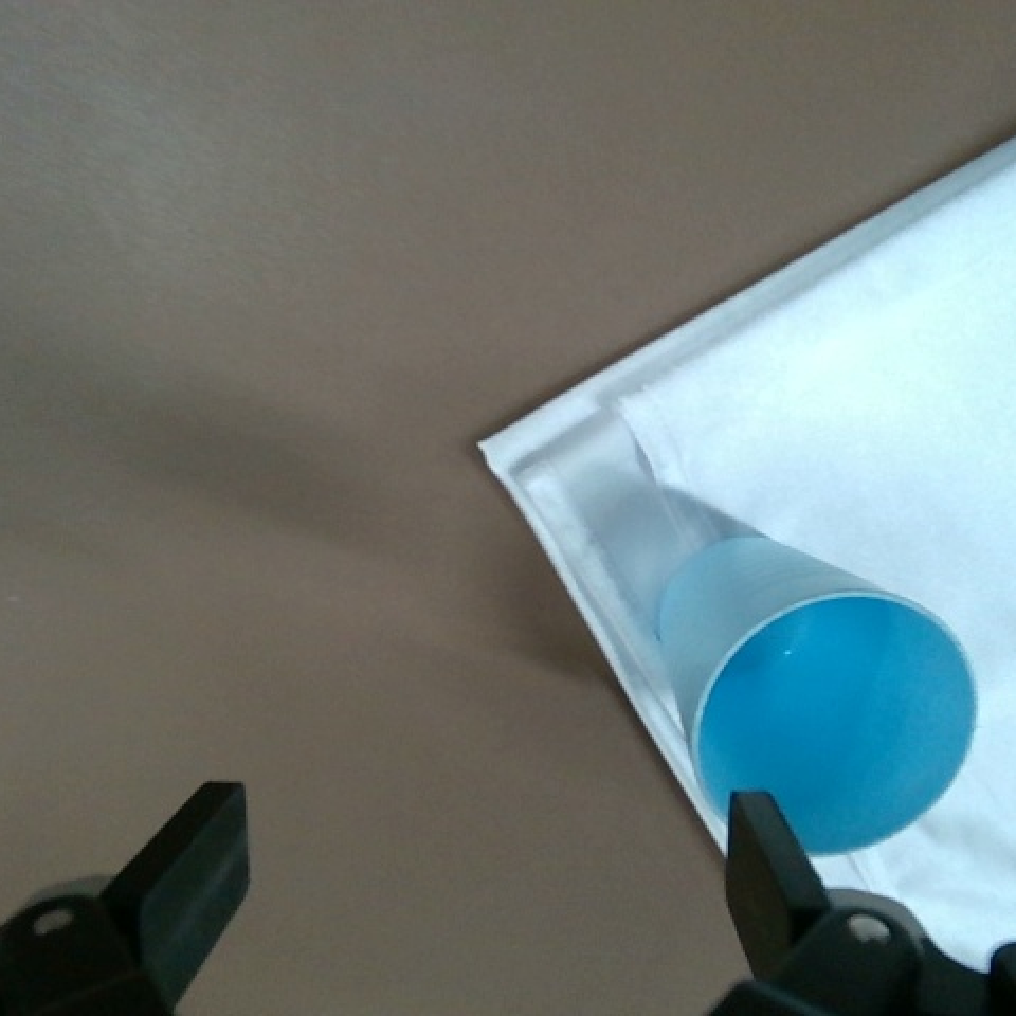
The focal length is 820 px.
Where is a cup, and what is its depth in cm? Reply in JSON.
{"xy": [835, 710], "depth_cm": 24.4}
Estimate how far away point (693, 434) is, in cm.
25.6
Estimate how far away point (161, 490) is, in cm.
24.5
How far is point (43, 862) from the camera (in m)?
0.264
